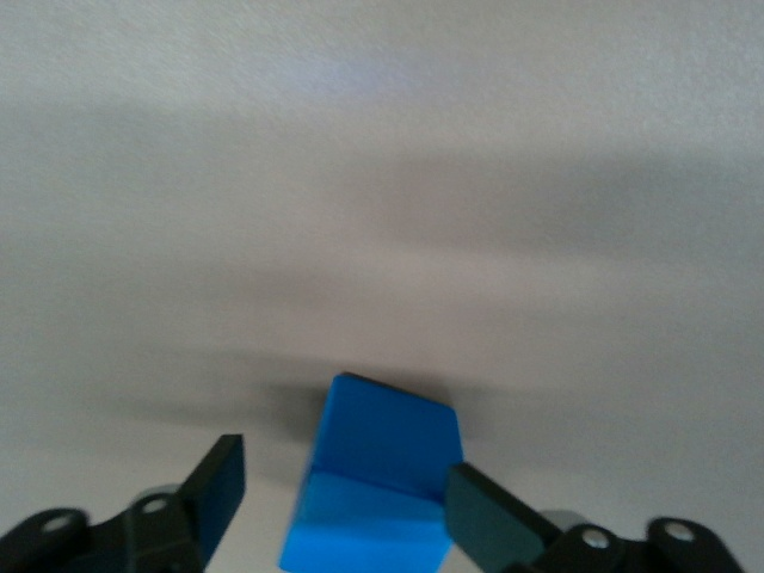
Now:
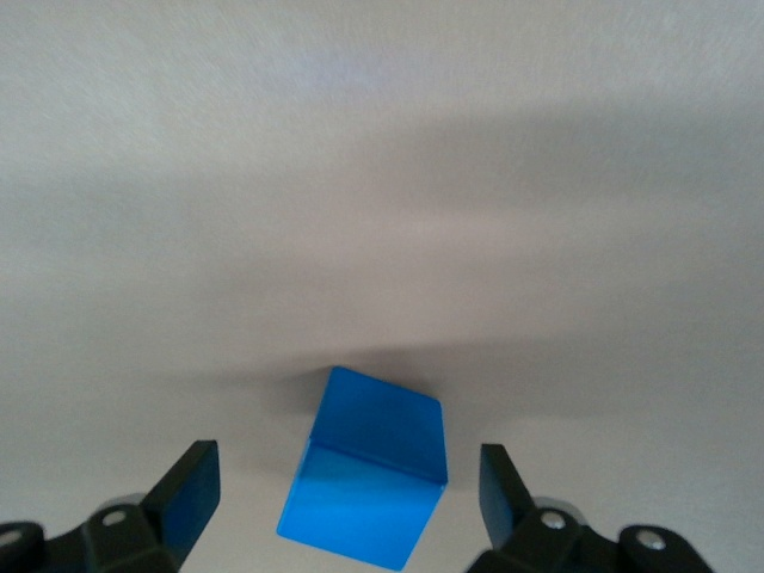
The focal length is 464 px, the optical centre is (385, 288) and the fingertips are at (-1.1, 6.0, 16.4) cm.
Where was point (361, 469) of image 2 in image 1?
[371, 495]
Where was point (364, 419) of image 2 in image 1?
[369, 436]
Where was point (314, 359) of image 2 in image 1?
[318, 367]
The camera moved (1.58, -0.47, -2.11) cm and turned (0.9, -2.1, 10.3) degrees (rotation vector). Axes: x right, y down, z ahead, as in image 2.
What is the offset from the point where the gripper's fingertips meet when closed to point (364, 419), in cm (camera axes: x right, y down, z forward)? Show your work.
Match in image 1: (369, 436)
Lens distortion: small
Without the rotation = (369, 436) rotated by (-0.9, 2.1, -10.3) degrees = (413, 443)
Parallax in x = 413 - 364 = 49 px
Pixels from centre = 413 - 385 = 28 px
Depth = (focal length * move right - pixels from centre * move ahead) / parallax = (464 * 1.58 - 28 * (-2.11)) / 49 = (733.12 - (-59.08)) / 49 = 792.2 / 49 = 16.2 cm
Right of the camera = (x - centre x) * depth / focal length = (364 - 385) * 16.2 / 464 = -0.7 cm
Down from the camera = (y - centre y) * depth / focal length = (419 - 288) * 16.2 / 464 = 4.6 cm
From the fingertips = (right, down, depth) - fingertips = (-0.7, 4.6, 16.2) - (-1.1, 6.0, 16.4) = (0.4, -1.4, -0.2) cm
Would closing now pinch that exact spot? maybe
